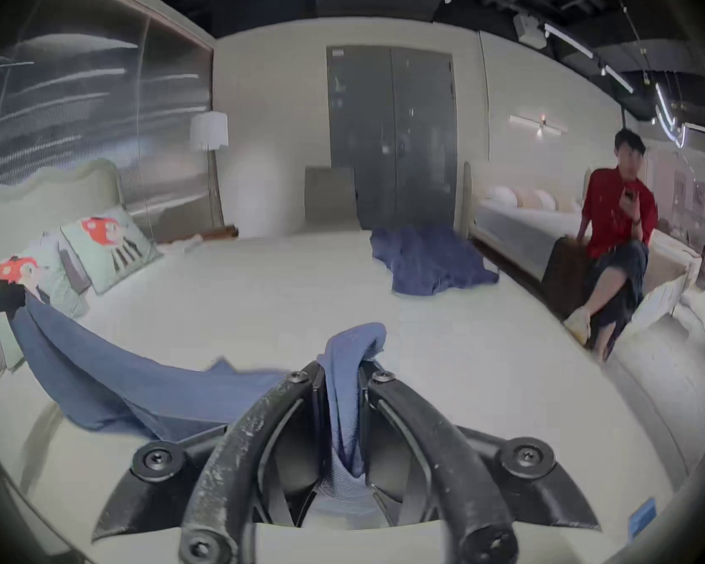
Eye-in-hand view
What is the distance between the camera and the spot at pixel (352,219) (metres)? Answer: 1.673 metres
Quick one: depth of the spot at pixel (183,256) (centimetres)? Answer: 90.0 centimetres
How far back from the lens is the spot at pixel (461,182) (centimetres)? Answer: 248.0 centimetres
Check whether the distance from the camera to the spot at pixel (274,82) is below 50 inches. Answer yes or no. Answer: no
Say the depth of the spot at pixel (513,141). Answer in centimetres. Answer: 218.8 centimetres
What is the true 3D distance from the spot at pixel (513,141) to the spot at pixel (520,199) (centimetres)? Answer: 96.9 centimetres
